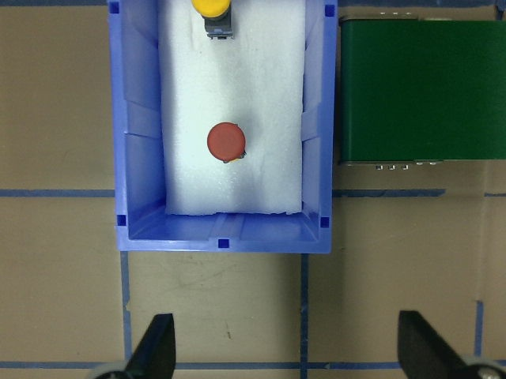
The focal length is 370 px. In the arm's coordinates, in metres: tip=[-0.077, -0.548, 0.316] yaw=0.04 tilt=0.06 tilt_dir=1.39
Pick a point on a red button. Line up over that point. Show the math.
Red button: pixel (225, 138)
Spot straight below the gripper: (267, 242)
Offset right in the picture ~ -0.039 m
Offset up in the picture ~ 0.099 m
Picture right, in the arm's axes = (cos(yaw), sin(yaw)) = (cos(0.04), sin(0.04)) = (0.999, 0.040)
Picture up, in the arm's axes = (-sin(yaw), cos(yaw)) = (-0.040, 0.999)
Move = offset right * picture right + offset up * picture up = -0.039 * (0.999, 0.040) + 0.099 * (-0.040, 0.999) = (-0.043, 0.097) m
Goal = tip + move = (-0.077, -0.548) + (-0.043, 0.097) = (-0.120, -0.451) m
Distance to move = sqrt((-0.043)**2 + 0.097**2) = 0.106 m
Lined up before the move (within 0.02 m)? 0.106 >= 0.02, so no
